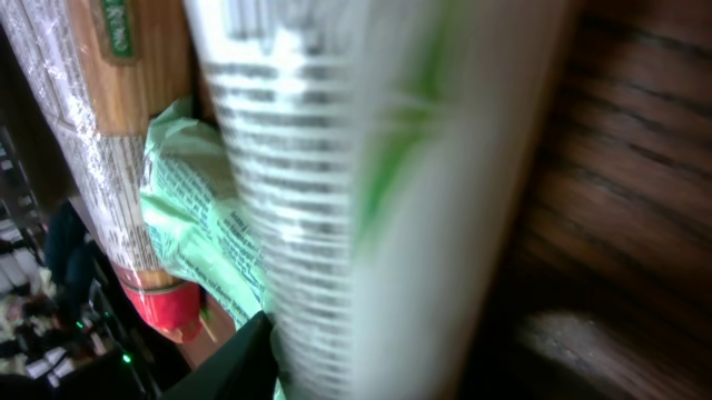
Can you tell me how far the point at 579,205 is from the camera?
0.063 metres

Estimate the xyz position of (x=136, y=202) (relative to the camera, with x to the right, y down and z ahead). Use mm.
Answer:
(-95, 2, 157)

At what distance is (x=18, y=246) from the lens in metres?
2.177

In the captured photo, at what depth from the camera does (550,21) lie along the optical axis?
5.1cm

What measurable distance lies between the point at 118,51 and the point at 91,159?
5.1cm

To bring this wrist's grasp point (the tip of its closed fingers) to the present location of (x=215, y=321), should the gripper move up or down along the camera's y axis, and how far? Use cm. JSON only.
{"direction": "down", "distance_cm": 4.2}

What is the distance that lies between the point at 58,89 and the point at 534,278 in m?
0.158

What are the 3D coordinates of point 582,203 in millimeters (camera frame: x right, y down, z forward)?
(40, 1, 62)

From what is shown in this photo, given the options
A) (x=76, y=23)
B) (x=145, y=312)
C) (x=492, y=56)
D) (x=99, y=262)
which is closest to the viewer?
(x=492, y=56)

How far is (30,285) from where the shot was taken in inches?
85.38

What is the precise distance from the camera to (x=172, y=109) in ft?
0.442

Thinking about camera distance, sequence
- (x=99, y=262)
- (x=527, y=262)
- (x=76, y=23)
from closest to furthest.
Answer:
(x=527, y=262) < (x=76, y=23) < (x=99, y=262)

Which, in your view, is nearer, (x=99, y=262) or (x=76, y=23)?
(x=76, y=23)

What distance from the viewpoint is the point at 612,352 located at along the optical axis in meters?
0.067

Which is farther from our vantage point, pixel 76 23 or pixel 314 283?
pixel 76 23

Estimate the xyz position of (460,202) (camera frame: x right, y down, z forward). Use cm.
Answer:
(1.7, 0.1, 5.6)

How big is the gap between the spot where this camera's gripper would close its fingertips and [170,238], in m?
0.073

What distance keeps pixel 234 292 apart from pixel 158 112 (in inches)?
2.99

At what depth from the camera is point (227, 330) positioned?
213 mm

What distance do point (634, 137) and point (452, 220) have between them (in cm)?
3.0

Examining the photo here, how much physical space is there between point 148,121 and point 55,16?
0.130 ft

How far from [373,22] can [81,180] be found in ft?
0.548

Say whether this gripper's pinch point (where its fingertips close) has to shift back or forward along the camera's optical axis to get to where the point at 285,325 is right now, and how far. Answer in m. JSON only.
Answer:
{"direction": "back", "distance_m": 0.020}

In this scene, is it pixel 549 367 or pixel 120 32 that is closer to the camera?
pixel 549 367

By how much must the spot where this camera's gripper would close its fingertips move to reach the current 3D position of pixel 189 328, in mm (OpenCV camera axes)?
(-105, 49, 136)

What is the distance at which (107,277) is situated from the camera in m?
0.386

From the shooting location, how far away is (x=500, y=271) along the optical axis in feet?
0.253
